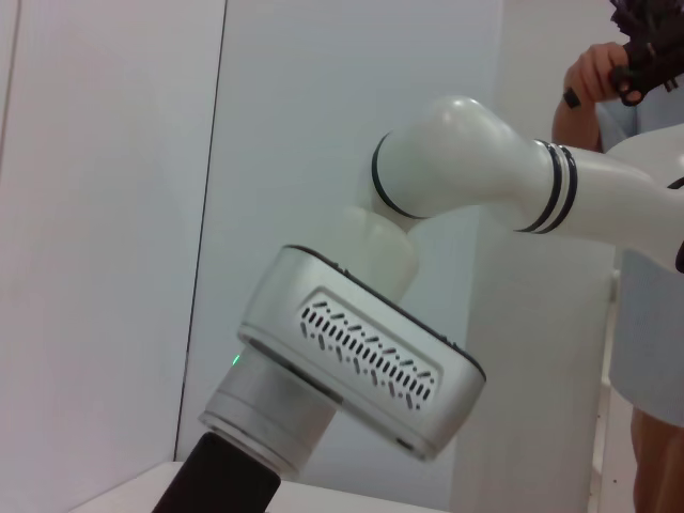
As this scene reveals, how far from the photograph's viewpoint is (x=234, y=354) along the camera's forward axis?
0.916 meters

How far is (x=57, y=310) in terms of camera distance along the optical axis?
24.93 inches

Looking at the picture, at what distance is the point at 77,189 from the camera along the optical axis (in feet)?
2.115

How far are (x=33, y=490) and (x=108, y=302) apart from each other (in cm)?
19.9

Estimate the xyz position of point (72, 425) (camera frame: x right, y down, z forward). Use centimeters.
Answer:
(-27.0, 17.1, 67.6)

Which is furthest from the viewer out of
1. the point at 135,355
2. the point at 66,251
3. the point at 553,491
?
the point at 553,491

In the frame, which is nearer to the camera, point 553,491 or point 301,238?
point 301,238

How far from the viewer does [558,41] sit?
1956 millimetres

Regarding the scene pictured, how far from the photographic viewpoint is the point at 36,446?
0.626 metres

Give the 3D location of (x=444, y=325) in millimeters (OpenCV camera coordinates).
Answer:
(150, 91, 893)

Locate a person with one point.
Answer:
(641, 322)

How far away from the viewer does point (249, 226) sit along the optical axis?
0.922 m

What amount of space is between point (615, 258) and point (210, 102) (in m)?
1.429

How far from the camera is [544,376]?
1920 mm

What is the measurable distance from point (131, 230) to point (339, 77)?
0.369 meters

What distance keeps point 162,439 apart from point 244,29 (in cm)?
58.1

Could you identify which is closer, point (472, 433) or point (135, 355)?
point (135, 355)

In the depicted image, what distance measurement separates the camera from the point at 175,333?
2.892 ft
